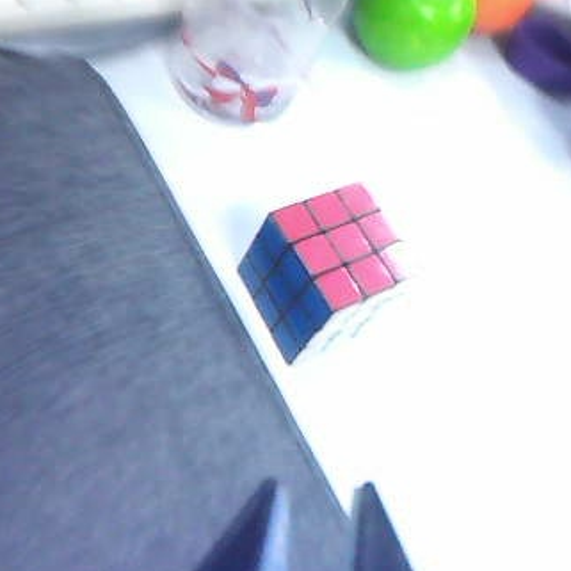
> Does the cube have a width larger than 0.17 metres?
No
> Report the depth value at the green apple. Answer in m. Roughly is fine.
0.50 metres
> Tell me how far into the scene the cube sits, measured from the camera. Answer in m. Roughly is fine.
0.36 metres
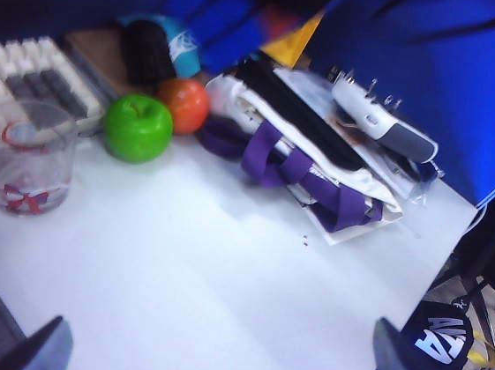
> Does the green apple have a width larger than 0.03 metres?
Yes
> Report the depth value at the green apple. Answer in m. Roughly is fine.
0.45 metres
